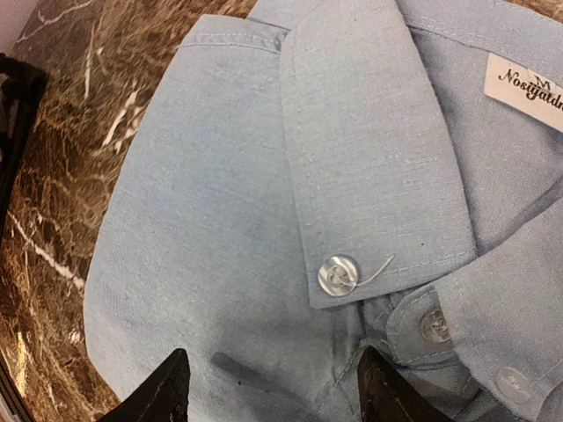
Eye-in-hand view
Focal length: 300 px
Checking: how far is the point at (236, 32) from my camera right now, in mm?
I'd say 114 millimeters.
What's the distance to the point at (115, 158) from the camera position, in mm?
Maybe 158 millimeters.
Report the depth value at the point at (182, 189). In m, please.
Depth: 0.116 meters.
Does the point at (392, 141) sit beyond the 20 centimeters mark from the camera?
no
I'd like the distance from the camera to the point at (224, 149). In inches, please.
That's 4.3 inches.
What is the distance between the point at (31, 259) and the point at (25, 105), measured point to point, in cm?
Best guess: 14.6 centimeters.
